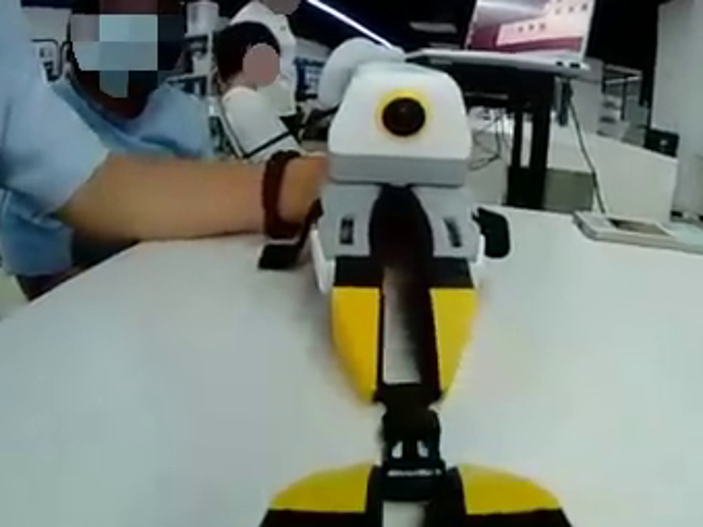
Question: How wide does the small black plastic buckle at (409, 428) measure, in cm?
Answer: 1.8 centimeters

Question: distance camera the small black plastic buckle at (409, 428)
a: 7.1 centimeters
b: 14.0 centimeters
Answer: b

